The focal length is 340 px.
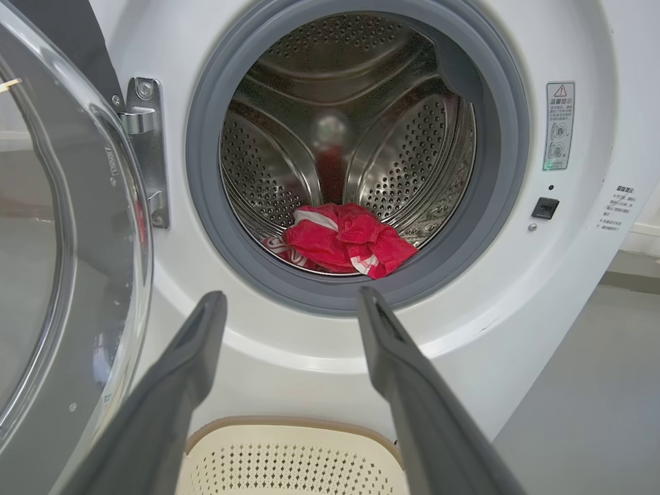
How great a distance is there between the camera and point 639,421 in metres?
0.713

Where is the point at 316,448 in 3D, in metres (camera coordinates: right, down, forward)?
(-0.018, 0.264, 0.440)

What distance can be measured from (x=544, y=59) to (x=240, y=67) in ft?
0.813

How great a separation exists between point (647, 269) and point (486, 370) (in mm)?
1239

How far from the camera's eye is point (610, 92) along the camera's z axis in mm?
282

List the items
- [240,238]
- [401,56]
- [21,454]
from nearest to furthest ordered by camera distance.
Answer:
[21,454]
[240,238]
[401,56]

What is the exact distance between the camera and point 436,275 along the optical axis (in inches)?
14.70

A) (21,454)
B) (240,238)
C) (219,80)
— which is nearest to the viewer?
(21,454)

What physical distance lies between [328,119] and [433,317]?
1.276 ft

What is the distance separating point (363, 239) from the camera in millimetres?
451

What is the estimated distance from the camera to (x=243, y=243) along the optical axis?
34.3cm

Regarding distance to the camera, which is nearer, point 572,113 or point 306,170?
point 572,113

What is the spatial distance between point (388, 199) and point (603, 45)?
40.2 cm

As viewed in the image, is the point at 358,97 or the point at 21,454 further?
the point at 358,97

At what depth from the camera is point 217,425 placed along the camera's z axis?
0.408m

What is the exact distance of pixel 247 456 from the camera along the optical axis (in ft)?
1.421

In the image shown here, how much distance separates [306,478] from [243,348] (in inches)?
8.89

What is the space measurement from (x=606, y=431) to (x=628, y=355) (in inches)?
14.13

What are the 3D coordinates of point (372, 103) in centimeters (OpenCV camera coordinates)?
(7.2, -24.6, 56.9)

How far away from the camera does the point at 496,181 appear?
0.325 meters

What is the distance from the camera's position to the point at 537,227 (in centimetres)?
35.1

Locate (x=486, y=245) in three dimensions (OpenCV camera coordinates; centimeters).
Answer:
(16.2, -0.3, 36.0)

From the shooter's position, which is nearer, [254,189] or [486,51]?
[486,51]
